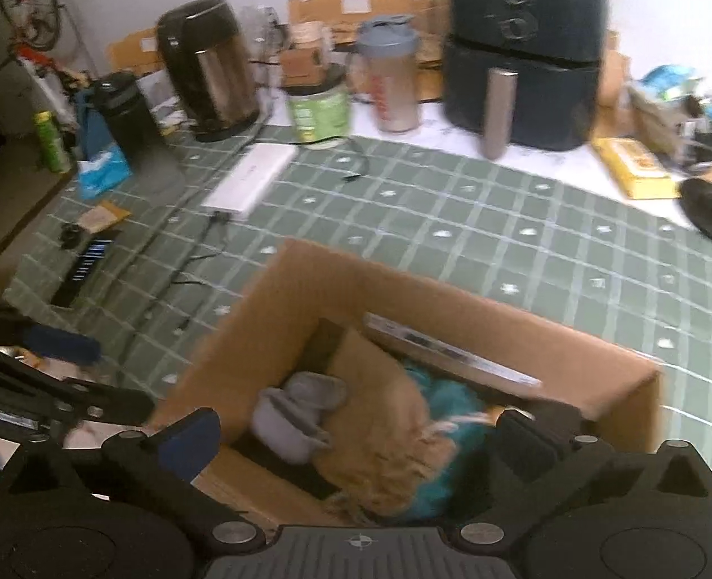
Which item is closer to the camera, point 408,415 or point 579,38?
point 408,415

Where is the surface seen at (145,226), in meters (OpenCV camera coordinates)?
(-0.332, -0.102, 0.606)

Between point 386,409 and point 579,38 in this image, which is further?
point 579,38

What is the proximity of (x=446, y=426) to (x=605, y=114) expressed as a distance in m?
0.721

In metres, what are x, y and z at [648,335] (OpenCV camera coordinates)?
(0.315, 0.046, 0.376)

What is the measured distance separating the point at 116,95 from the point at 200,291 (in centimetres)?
30.7

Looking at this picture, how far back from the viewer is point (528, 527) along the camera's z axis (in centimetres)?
5.6

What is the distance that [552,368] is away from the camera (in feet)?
0.789

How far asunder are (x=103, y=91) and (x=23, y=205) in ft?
8.761

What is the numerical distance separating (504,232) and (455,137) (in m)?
0.225

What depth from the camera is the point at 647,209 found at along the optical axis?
0.490 m

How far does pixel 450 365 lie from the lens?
289 millimetres

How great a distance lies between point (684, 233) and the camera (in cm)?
45.5

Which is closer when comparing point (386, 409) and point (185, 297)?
point (386, 409)

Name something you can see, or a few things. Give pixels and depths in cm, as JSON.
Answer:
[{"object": "tan drawstring pouch", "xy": [394, 427], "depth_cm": 24.8}, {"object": "grey soft case", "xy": [298, 416], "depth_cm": 28.7}, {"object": "open cardboard box", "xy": [253, 326], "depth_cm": 27.6}]

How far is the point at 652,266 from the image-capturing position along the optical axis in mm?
430

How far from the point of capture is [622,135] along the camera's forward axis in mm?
602

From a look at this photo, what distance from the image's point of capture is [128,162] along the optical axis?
22.31 inches
